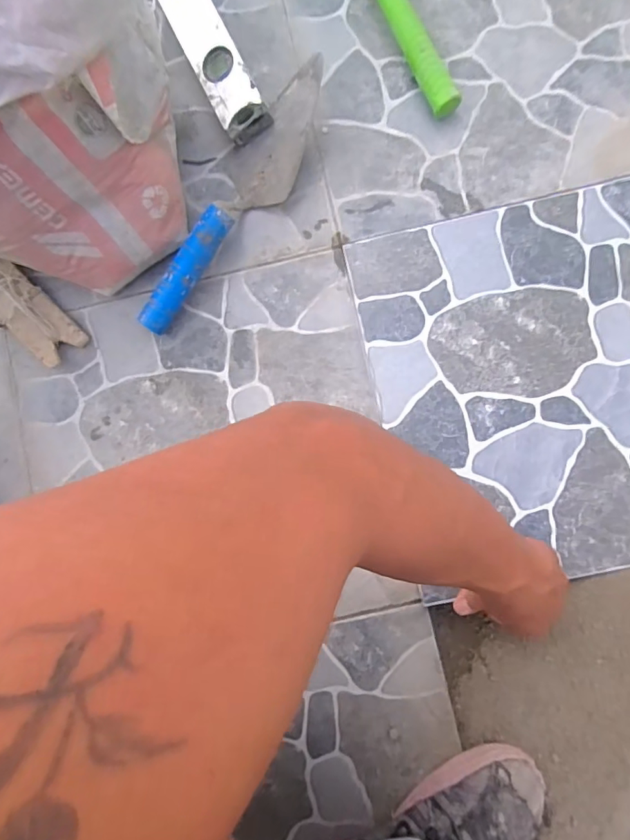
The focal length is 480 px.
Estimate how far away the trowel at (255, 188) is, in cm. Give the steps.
Edge pixels: (318, 55), (152, 332)
True span: about 34.8 cm
Apparent span = sqrt((318 - 152)^2 + (332 - 55)^2) = 323 px
Distance from the camera = focal length * true span / apparent span = 480 * 34.8 / 323 = 51.7 cm
